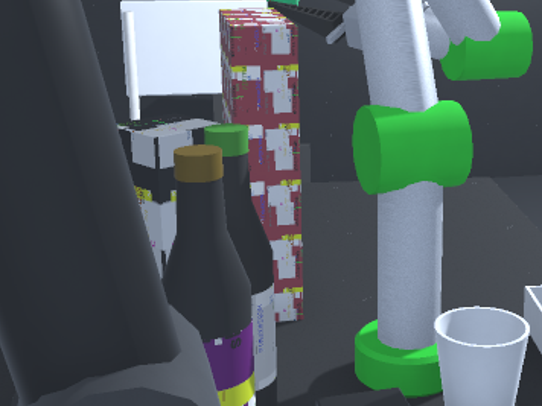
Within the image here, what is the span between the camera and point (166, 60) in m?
2.700

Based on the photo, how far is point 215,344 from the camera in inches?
22.88

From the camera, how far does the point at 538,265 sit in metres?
0.988

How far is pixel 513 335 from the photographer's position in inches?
26.80

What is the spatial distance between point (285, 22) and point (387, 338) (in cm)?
30.3

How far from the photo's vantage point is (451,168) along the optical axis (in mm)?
683

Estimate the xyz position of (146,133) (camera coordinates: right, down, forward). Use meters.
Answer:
(-0.098, -0.057, 0.740)

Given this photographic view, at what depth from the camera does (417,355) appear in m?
0.718

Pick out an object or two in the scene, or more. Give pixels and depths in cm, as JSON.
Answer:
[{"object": "box", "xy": [270, 134], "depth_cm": 82.2}, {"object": "cup", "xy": [480, 368], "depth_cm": 64.0}]

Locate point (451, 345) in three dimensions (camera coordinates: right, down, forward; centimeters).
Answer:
(13.1, 10.4, 64.6)

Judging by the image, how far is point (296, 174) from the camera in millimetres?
835

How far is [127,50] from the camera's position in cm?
267.4
